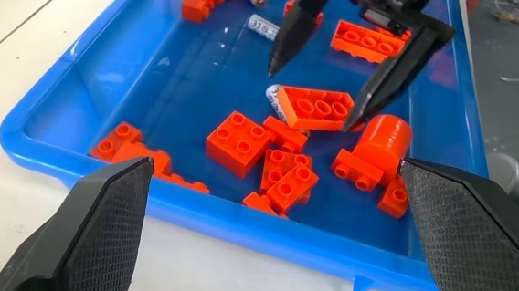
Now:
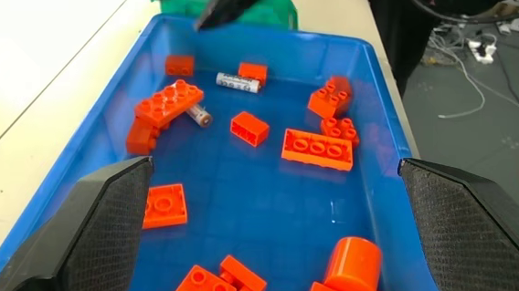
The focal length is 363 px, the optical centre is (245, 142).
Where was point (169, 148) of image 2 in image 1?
[221, 19]
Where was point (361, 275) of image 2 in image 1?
[388, 145]
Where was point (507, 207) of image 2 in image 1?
on the gripper
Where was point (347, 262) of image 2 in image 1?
[378, 134]
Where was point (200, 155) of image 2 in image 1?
[250, 30]
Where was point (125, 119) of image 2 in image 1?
out of view
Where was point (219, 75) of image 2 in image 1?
out of view
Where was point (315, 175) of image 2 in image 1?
[361, 67]
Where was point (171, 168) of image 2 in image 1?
[221, 36]
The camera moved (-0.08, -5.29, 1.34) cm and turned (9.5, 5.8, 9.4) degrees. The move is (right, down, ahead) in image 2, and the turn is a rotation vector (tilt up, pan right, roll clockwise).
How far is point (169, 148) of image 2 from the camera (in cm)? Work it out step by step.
In image 1: (221, 19)
Lens distortion: small
With the camera's turn undone = (221, 19) rotated by (-9.5, -5.8, -9.4) degrees = (171, 90)
Parallax in y = 90 - 148 = -58 px
Pixels from centre = 90 - 142 = -52 px
Depth = (focal length · move down - pixels from centre · move ahead) / parallax = (363 · (-5.29) - (-52) · 1.34) / (-58) = (-1920.27 - (-69.68)) / (-58) = -1850.59 / (-58) = 31.9 cm
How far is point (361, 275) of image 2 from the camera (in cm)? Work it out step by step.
In image 1: (388, 145)
Lens distortion: small
With the camera's turn undone = (388, 145) rotated by (-9.5, -5.8, -9.4) degrees = (352, 184)
Parallax in y = 184 - 275 = -91 px
Pixels from centre = 184 - 142 = 42 px
Depth = (focal length · move down - pixels from centre · move ahead) / parallax = (363 · (-5.29) - 42 · 1.34) / (-91) = (-1920.27 - 56.28) / (-91) = -1976.55 / (-91) = 21.7 cm
